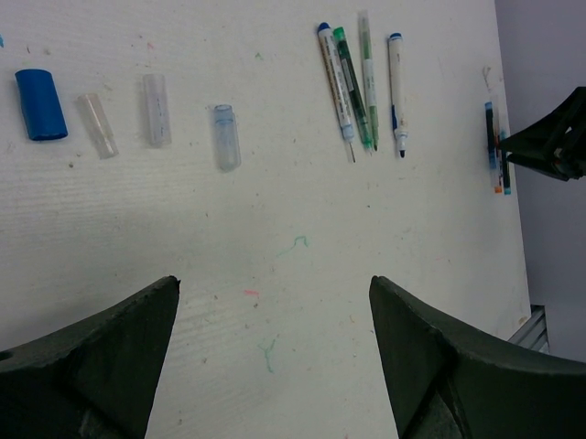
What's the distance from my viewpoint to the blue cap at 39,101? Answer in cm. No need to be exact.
17 cm
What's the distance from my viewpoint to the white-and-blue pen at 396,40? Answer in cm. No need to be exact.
39 cm
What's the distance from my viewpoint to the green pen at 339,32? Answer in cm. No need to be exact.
33 cm
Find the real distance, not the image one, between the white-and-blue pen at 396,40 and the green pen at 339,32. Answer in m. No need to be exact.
0.09 m
